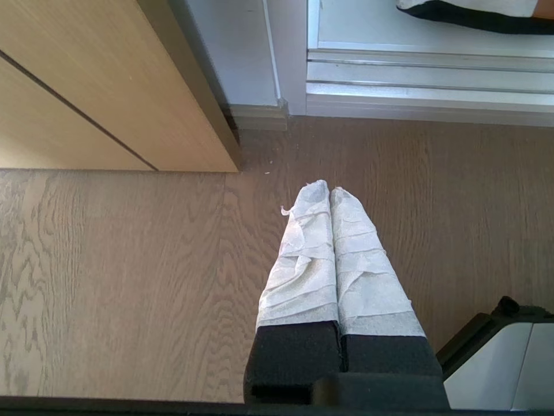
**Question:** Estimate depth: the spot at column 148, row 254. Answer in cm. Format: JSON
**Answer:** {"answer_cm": 71.8}

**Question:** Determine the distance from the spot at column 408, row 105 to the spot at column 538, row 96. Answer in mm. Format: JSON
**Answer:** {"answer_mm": 228}

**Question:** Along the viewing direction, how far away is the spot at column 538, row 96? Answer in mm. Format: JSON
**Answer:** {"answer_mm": 660}

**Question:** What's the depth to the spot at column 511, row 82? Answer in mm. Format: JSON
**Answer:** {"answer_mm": 671}

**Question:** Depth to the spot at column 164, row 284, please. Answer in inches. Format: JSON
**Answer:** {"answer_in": 27.8}

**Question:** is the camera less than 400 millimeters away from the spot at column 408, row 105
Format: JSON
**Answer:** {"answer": false}

